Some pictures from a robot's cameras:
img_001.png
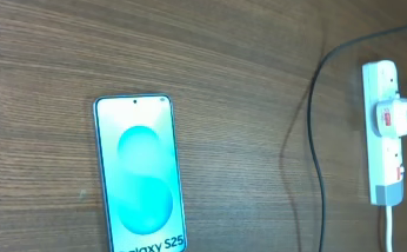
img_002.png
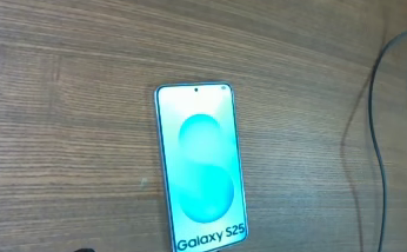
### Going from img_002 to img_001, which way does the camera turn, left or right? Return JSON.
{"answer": "right"}

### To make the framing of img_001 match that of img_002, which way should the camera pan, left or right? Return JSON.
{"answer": "left"}

